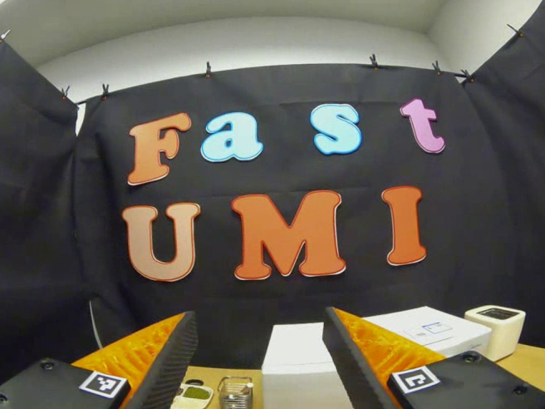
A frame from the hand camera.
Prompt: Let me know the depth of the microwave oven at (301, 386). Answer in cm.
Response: 33cm.

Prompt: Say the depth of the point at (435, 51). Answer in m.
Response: 1.53m.

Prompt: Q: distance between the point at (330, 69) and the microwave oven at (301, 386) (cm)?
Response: 131cm.

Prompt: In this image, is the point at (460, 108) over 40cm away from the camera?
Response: Yes.

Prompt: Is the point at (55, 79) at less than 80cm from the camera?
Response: No.

